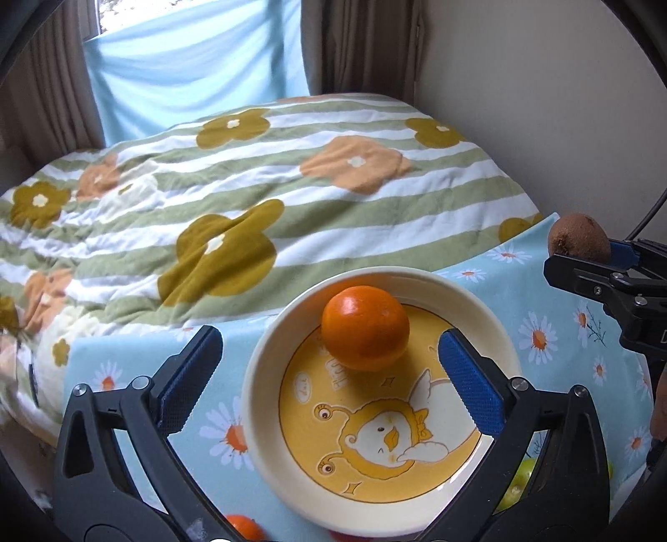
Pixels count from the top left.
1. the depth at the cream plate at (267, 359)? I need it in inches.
I'd estimate 6.3 inches.
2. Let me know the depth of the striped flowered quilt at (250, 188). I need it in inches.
About 23.1 inches.
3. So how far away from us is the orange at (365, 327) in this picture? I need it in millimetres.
The depth is 148 millimetres.
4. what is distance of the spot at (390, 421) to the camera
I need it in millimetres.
The camera is 152 millimetres from the spot at (390, 421).
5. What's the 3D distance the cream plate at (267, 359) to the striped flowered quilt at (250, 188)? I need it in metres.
approx 0.511 metres
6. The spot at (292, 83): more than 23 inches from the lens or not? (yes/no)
Yes
